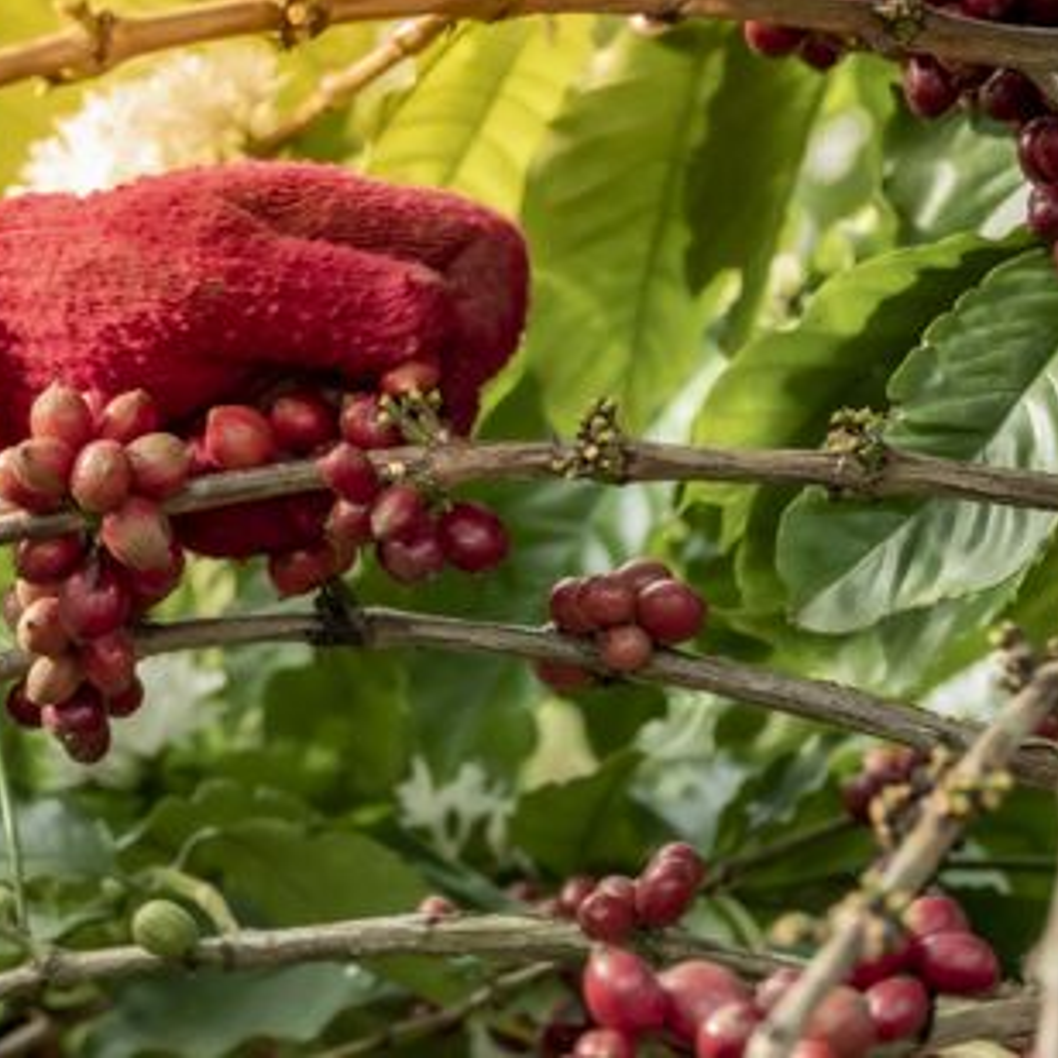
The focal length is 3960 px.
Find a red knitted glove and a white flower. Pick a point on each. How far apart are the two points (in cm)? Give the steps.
Red knitted glove: at (221, 300), depth ≈ 85.3 cm
White flower: at (159, 121), depth ≈ 103.9 cm
Gap across the image ≈ 5.8 cm
Depth gap = 103.9 - 85.3 = 18.6 cm
Distance = sqrt(gap across the image^2 + depth gap^2) = sqrt(5.8^2 + 18.6^2) = 19.5 cm
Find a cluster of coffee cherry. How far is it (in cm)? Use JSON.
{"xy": [152, 547], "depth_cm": 80.0}
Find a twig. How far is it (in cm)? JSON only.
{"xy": [293, 482], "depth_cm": 81.9}
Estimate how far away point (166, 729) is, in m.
1.282
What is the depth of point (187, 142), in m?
1.041
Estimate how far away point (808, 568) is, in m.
0.923
